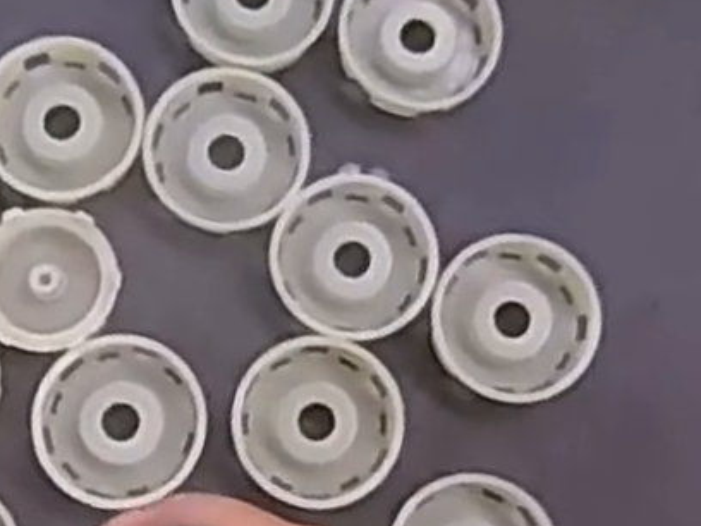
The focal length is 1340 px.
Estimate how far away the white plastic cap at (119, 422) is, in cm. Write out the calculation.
Opposite edges: (30, 422), (208, 422)
Physical size: about 6.6 cm
Size in the image = 208 - 30 = 178 px
Distance = focal length * physical size / size in the image = 1340 * 6.6 / 178 = 49.7 cm
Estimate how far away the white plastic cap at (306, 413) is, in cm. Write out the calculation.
Opposite edges: (317, 335), (317, 512)
Physical size: about 6.6 cm
Size in the image = 512 - 335 = 177 px
Distance = focal length * physical size / size in the image = 1340 * 6.6 / 177 = 50.0 cm
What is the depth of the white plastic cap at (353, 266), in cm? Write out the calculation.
Opposite edges: (353, 168), (353, 341)
Physical size: about 6.6 cm
Size in the image = 341 - 168 = 173 px
Distance = focal length * physical size / size in the image = 1340 * 6.6 / 173 = 51.1 cm
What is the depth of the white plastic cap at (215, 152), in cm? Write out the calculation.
Opposite edges: (141, 153), (311, 153)
Physical size: about 6.5 cm
Size in the image = 311 - 141 = 170 px
Distance = focal length * physical size / size in the image = 1340 * 6.5 / 170 = 51.2 cm
